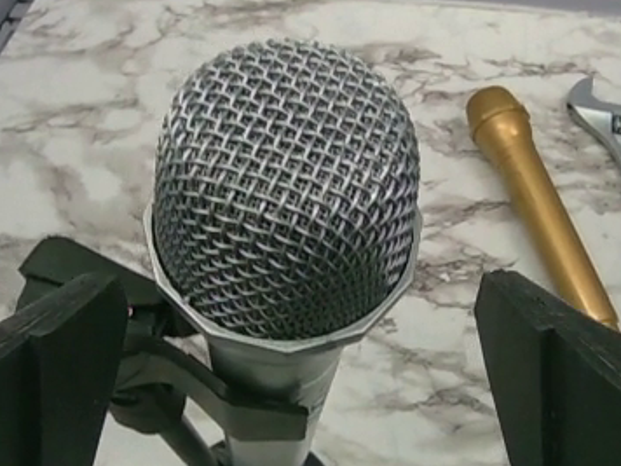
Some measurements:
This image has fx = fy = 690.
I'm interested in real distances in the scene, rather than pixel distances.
1. How long would a straight line from point column 436, row 299 to point column 421, row 154 be?
13.6 centimeters
2. How long would a straight line from point column 281, row 370 to point column 206, row 393 be?
3.1 centimeters
3. How long would a straight line from point column 496, row 25 to point column 292, row 74 be?
60.6 centimeters
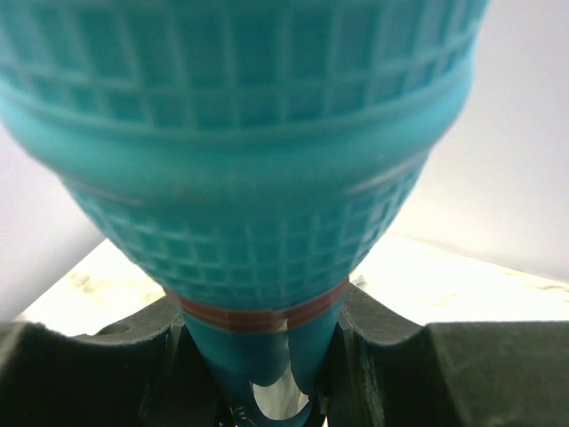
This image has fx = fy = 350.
4. How long would a straight line from point column 459, row 54 to point column 528, row 32 be?
46.8 centimeters
5. How long would a straight line from point column 275, row 221 to point column 431, row 274 be?
64.7 centimeters
6. How long would a straight line from point column 31, row 211 to point column 439, row 243 be?
85.3 centimeters
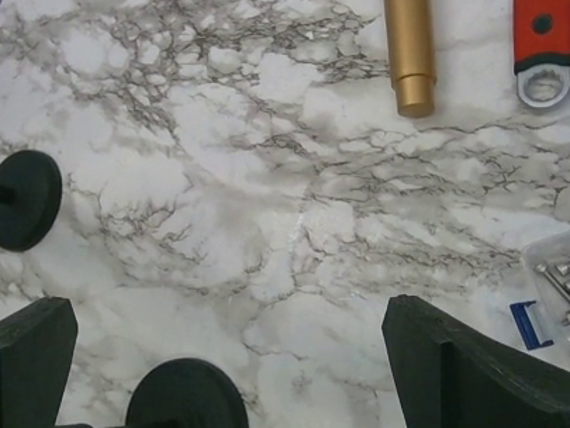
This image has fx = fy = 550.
7. How long would a straight line from point column 558, row 173 to point column 159, row 307 be?
31.4 centimeters
8. How long would a straight line from point column 470, row 20 to point column 123, row 282 be?
35.1 centimeters
9. How long would a straight line from point column 82, row 237 to point column 300, row 168 be?
23.4 centimeters
